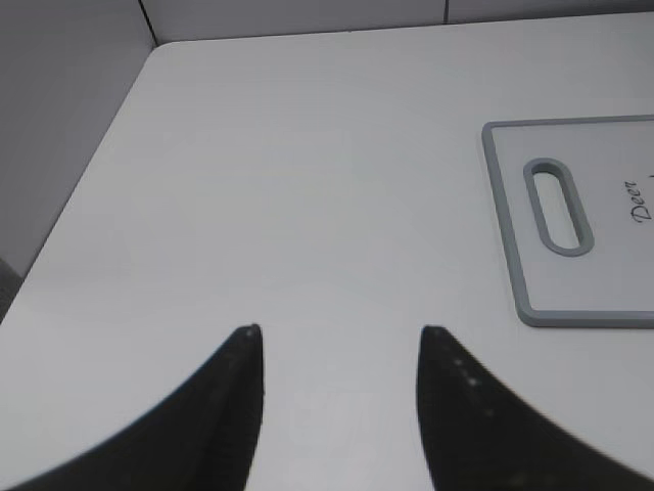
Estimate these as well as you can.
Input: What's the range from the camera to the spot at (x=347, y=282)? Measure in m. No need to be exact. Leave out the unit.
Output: 0.40
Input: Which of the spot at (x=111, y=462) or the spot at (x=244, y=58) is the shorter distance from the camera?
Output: spot at (x=111, y=462)
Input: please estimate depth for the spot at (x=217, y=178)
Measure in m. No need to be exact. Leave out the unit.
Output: 0.49
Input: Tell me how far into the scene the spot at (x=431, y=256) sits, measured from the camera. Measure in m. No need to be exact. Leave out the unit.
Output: 0.40
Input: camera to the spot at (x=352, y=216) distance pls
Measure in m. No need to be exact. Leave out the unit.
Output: 0.44
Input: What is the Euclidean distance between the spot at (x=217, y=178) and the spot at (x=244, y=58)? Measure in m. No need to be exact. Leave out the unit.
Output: 0.21
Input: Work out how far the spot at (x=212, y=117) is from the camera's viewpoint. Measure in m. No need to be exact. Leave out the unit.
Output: 0.55
